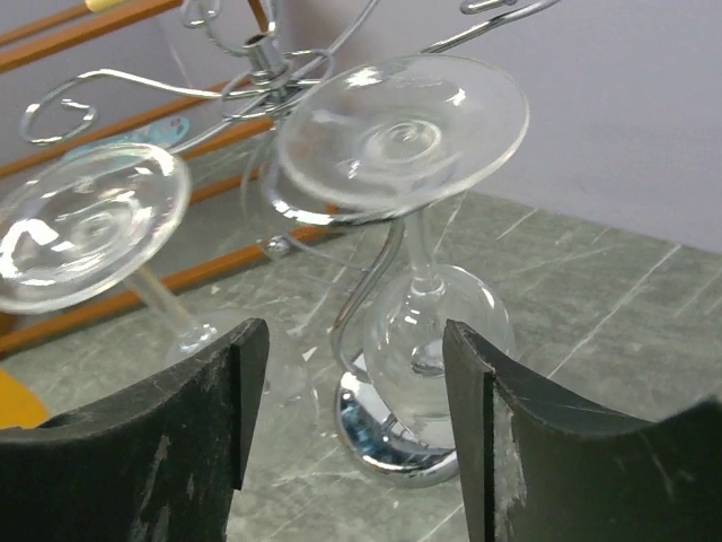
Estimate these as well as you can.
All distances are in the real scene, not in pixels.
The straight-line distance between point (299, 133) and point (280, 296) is 44.9 centimeters.
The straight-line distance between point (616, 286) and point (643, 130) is 14.7 centimeters.
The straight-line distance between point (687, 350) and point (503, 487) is 41.8 centimeters.
